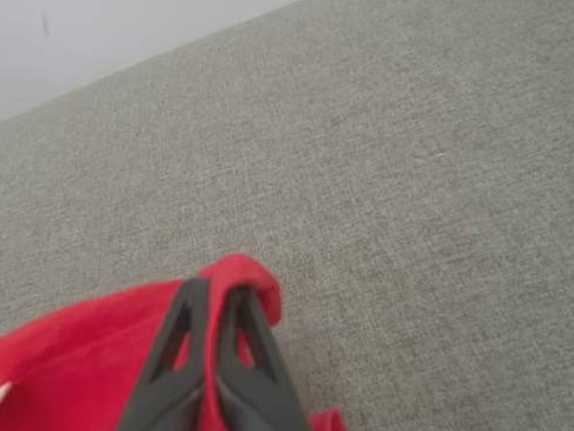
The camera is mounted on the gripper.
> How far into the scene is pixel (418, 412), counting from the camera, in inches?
~5.5 in
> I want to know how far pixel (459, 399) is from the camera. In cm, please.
~13.9 cm
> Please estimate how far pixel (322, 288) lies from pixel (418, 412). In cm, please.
~4.5 cm
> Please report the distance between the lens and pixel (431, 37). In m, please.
~0.249 m
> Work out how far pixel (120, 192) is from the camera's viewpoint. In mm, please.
~223 mm
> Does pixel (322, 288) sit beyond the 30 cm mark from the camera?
No
